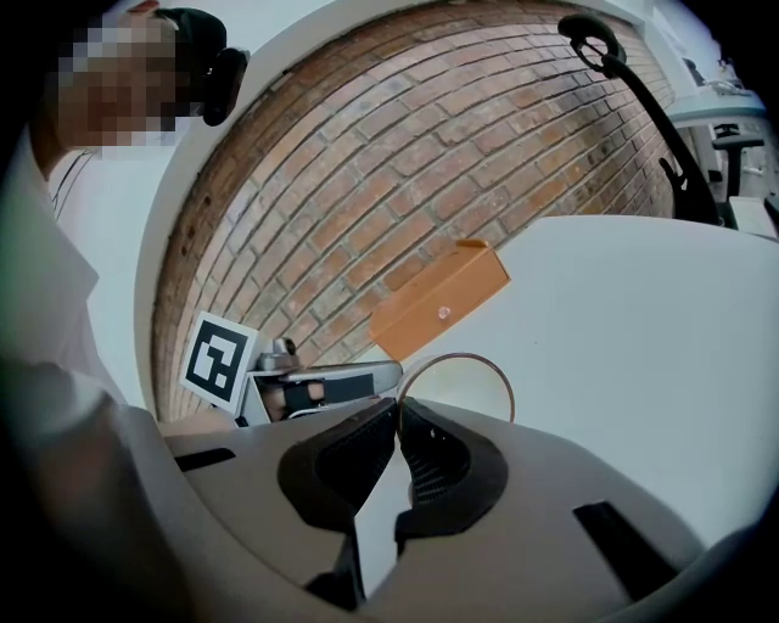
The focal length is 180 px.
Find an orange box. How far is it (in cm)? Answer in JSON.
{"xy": [460, 280], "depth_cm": 27.0}
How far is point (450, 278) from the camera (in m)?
0.271
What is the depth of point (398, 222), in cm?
37.0
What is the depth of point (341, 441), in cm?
6.1
